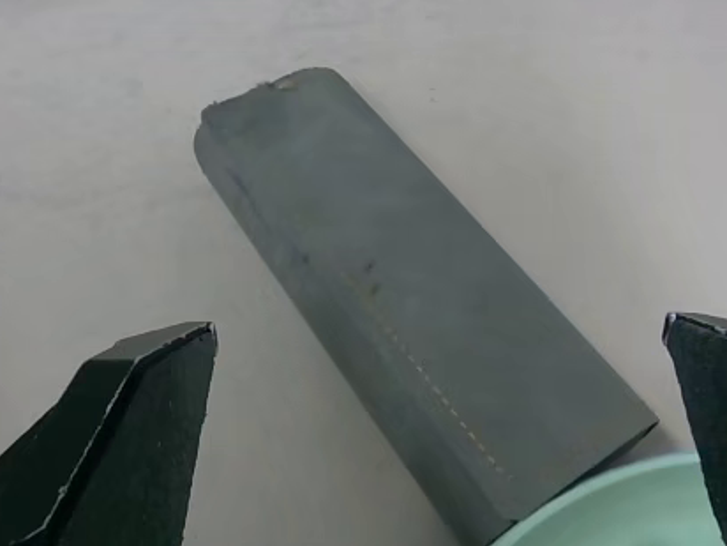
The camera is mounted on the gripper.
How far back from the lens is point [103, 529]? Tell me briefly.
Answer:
Looks like 6.1 cm.
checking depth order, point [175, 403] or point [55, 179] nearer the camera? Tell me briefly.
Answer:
Should be point [175, 403].
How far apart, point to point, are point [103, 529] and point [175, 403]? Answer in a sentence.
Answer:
It comes to 2.0 cm.
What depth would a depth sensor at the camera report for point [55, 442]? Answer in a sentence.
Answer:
It's roughly 6.1 cm from the lens.
